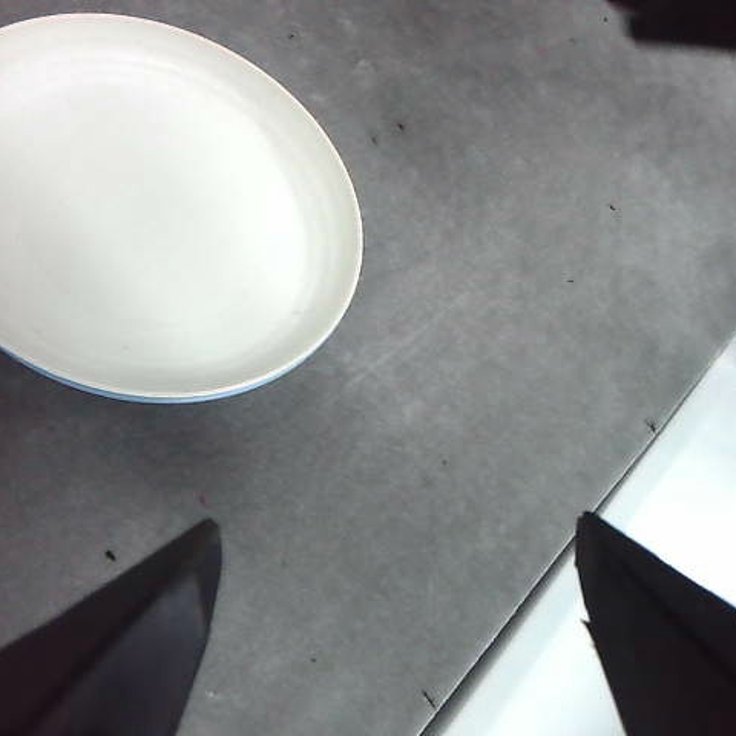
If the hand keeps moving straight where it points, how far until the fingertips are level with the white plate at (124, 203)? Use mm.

243

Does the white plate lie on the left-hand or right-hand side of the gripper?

left

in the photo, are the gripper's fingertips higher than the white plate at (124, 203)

no

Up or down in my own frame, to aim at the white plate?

up

